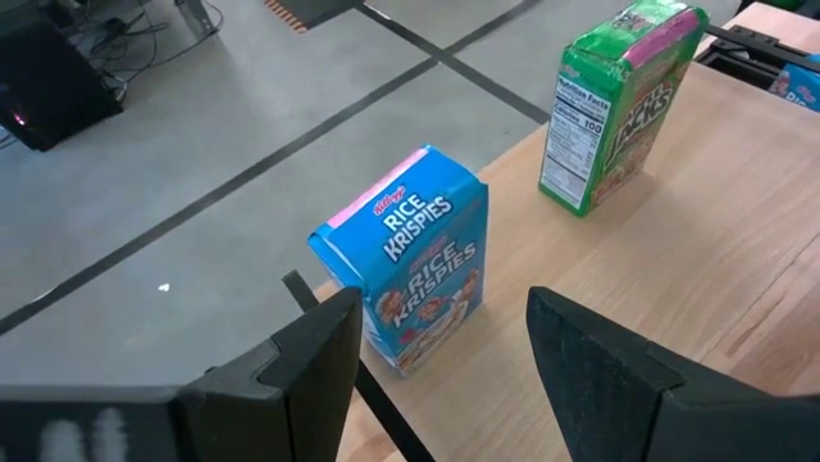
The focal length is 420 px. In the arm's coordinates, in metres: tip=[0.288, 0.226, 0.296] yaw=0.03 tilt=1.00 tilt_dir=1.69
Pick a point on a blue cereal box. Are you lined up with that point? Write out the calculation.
Blue cereal box: pixel (400, 245)
Going straight down, the gripper lands at: (471, 434)
Gap right in the image ≈ -0.020 m
Gap up in the image ≈ 0.045 m
Image right, in the arm's axes = (cos(yaw), sin(yaw)) = (cos(0.03), sin(0.03)) = (1.000, 0.030)
Image up, in the arm's axes = (-sin(yaw), cos(yaw)) = (-0.030, 1.000)
Move = gap right × image right + gap up × image up = -0.020 × (1.000, 0.030) + 0.045 × (-0.030, 1.000) = (-0.021, 0.044) m
Goal = tip + move = (0.288, 0.226) + (-0.021, 0.044) = (0.267, 0.270) m
Length of the move = √((-0.021)² + 0.044²) = 0.049 m
Lined up (within 0.02 m)? 0.049 ≥ 0.02, so no
